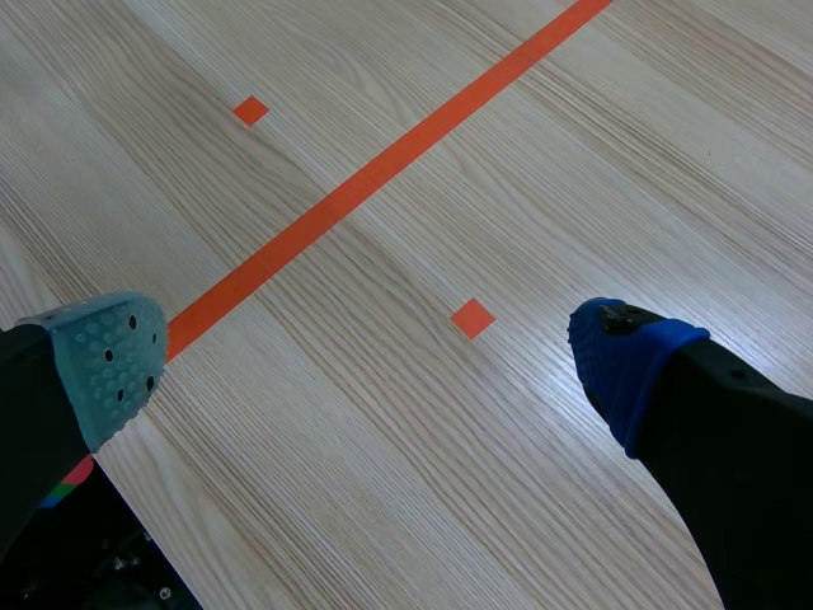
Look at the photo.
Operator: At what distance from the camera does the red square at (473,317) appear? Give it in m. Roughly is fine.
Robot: 0.30 m
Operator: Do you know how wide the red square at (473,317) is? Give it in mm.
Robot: 19 mm
